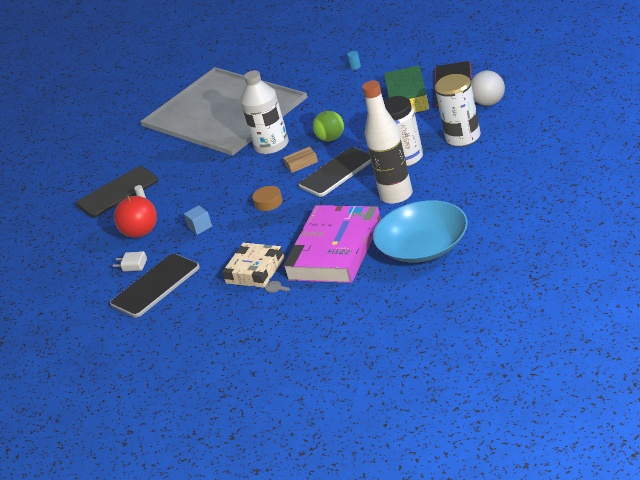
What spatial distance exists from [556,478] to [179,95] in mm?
1411

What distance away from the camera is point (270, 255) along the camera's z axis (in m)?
2.735

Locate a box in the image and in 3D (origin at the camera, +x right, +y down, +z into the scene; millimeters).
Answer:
(253,265), at (-115, 44, 2722)

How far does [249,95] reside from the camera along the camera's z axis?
9.826 feet

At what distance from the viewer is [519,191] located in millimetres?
2773

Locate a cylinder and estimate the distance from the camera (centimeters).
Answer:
[267,198], 289.3 centimeters

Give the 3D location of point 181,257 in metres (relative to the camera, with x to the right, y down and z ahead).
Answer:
(-0.248, 0.031, 2.824)

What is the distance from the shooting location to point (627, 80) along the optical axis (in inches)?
117.45

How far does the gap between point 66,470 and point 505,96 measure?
114.3 cm

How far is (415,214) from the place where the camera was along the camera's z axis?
2.749 metres

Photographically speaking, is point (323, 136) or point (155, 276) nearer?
point (155, 276)

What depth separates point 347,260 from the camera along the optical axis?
2667 millimetres

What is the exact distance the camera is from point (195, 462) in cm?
239.5

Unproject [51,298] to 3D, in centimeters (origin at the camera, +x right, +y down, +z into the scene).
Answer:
(-48.0, 10.5, 282.5)

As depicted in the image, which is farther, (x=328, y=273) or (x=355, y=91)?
(x=355, y=91)

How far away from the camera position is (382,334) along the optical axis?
254.0cm

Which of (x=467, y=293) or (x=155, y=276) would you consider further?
(x=155, y=276)

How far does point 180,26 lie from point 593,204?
49.13 inches

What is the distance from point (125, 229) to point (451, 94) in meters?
0.642
